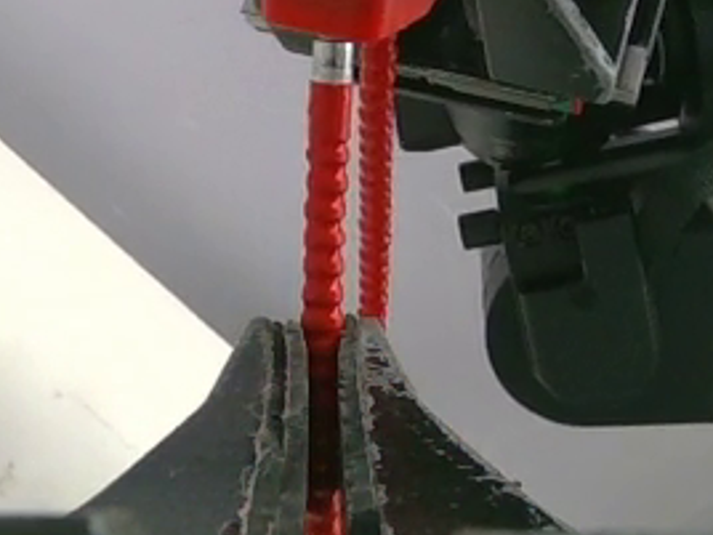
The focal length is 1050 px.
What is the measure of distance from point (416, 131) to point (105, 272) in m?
0.27

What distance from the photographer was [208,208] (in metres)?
0.61

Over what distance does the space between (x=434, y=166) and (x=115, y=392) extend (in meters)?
0.23

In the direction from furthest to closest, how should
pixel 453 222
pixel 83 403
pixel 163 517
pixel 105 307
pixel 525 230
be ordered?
pixel 453 222 → pixel 105 307 → pixel 83 403 → pixel 525 230 → pixel 163 517

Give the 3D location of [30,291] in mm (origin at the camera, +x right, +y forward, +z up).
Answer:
(-147, 465, -10)

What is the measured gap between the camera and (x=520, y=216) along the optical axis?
0.939 ft

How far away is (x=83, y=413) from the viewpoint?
44.1cm

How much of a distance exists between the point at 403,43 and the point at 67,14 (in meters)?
0.41

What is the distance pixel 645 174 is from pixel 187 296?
15.58 inches

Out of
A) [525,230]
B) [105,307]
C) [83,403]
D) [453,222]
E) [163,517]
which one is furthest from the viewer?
[453,222]

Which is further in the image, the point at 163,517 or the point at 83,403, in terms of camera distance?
the point at 83,403

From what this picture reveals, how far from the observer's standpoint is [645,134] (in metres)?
0.28

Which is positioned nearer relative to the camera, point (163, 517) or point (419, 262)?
point (163, 517)

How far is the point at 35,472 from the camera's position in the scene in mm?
394

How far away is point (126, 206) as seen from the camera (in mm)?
595

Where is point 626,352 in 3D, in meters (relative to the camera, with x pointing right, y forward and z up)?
(0.073, 0.286, -0.023)

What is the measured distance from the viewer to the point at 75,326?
0.48 m

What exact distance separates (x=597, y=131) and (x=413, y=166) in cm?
32.7

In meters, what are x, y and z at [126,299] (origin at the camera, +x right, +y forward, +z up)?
(-0.118, 0.532, -0.016)

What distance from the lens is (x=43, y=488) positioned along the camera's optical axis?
0.39 metres

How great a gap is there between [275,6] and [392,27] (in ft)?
0.05

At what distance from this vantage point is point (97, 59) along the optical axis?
561mm

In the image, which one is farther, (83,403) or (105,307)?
(105,307)
